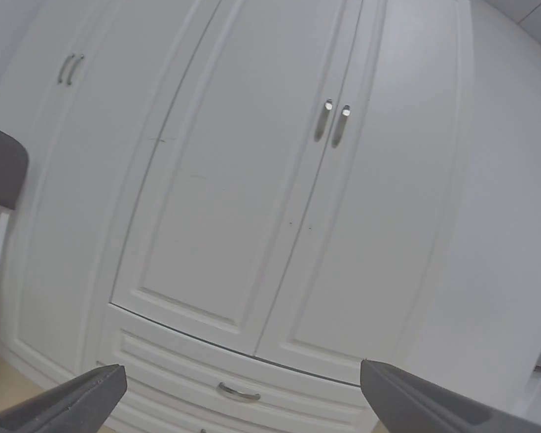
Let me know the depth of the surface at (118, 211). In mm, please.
583 mm
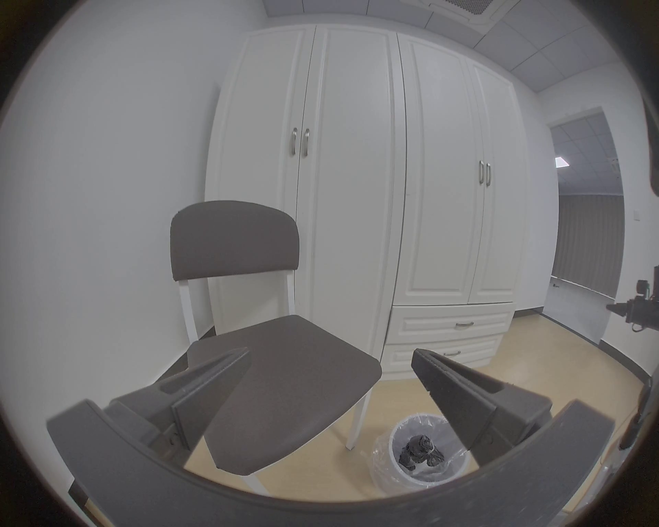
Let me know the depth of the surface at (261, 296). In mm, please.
696 mm
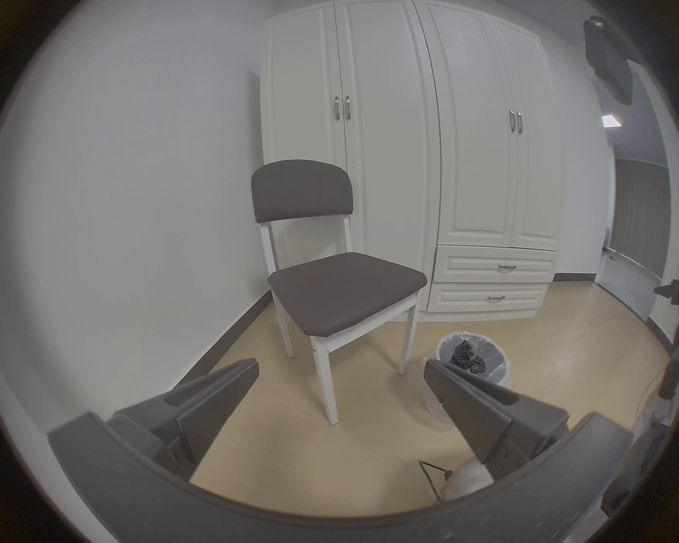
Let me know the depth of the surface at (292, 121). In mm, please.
667 mm
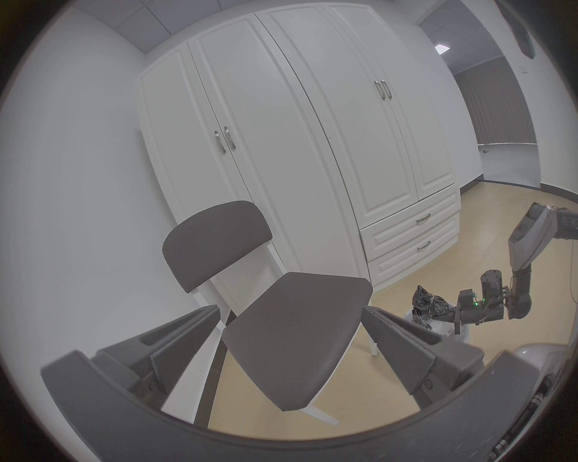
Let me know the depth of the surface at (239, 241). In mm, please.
543 mm
